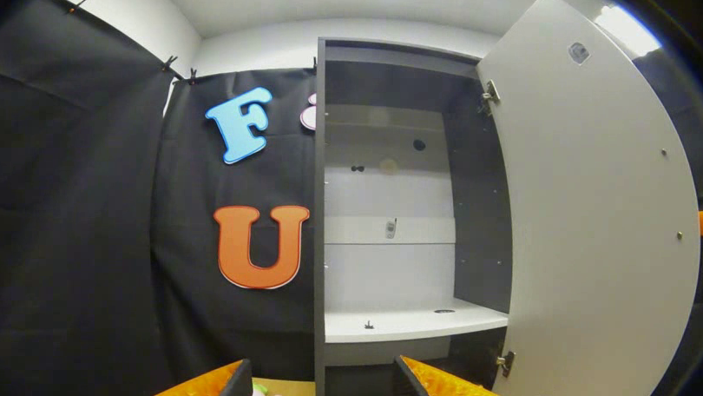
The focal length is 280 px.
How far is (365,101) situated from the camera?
2.318ft

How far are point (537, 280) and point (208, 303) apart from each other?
2.740 feet

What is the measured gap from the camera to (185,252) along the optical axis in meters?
0.726

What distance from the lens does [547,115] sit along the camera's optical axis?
346 millimetres

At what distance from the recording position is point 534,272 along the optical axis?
1.198 ft

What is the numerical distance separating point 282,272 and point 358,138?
0.464 meters

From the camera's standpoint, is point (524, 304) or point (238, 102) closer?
point (524, 304)

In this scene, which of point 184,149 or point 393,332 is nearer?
point 393,332

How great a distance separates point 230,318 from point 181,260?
253 millimetres

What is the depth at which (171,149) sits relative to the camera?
0.812 metres

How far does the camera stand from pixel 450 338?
57.3cm

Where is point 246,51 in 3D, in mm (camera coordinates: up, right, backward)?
(1052, -597, -1404)

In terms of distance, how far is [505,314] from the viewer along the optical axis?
1.333 ft

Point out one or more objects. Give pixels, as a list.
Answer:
- cabinet door [600,221]

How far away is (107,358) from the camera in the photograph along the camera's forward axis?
1.376ft

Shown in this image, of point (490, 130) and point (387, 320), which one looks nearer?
point (387, 320)

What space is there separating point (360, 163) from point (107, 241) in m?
0.752

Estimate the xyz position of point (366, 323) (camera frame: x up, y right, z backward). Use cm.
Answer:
(-23.1, 2.8, -41.0)
